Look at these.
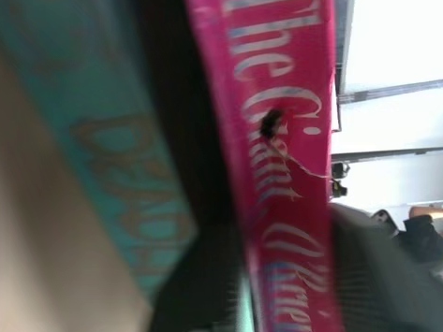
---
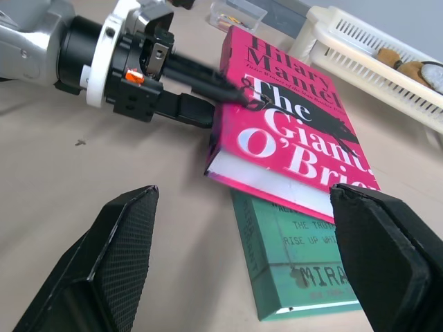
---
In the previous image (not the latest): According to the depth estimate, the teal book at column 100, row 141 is 4.5 inches from the camera.
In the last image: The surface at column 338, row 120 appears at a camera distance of 11.6 inches.
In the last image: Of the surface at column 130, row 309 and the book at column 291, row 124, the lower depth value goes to the surface at column 130, row 309.
